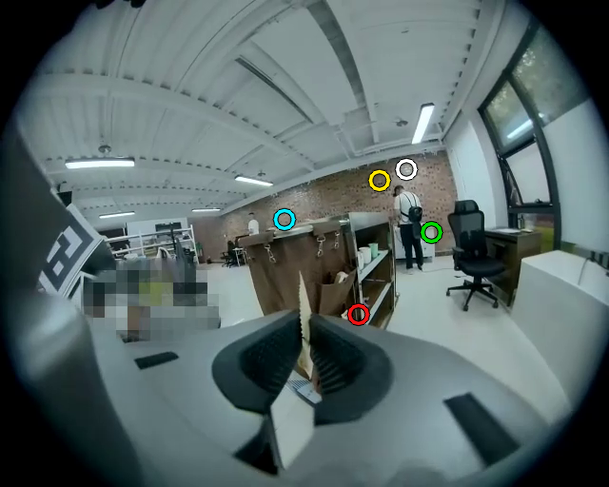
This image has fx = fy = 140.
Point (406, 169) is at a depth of 2.7 m.
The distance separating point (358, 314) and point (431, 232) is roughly 2.8 m.
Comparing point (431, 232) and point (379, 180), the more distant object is point (379, 180).
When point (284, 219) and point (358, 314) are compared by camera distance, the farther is point (284, 219).
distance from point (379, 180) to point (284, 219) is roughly 3.2 m
